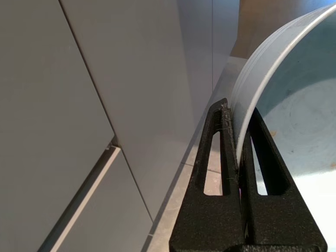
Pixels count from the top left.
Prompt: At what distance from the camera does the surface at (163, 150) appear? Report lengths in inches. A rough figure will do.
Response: 25 inches.

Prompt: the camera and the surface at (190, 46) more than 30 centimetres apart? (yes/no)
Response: Yes.

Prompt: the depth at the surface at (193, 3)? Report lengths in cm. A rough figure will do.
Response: 60 centimetres.

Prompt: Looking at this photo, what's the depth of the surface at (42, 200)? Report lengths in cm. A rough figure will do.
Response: 32 centimetres.

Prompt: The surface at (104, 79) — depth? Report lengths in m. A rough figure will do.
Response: 0.37 metres.

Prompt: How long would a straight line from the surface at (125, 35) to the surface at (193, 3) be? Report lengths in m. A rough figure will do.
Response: 0.27 metres.

